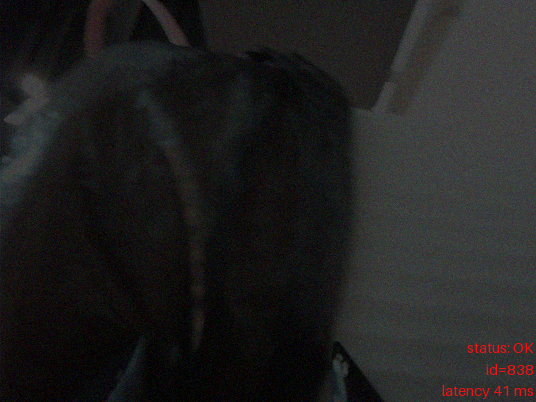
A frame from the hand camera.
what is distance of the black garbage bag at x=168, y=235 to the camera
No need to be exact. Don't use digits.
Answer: Ten centimetres.
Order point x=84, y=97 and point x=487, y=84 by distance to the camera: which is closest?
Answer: Point x=84, y=97.
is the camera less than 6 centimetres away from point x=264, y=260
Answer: No.
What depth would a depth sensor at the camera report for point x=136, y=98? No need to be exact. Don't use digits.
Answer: Eleven centimetres.
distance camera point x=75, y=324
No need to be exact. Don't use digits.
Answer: Nine centimetres.
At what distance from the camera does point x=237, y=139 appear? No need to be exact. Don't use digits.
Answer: Eleven centimetres.
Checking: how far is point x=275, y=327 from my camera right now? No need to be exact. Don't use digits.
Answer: Nine centimetres.
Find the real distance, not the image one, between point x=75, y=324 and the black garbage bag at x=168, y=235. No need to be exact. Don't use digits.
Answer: Three centimetres.
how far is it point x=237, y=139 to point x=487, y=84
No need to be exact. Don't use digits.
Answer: Thirty-six centimetres.
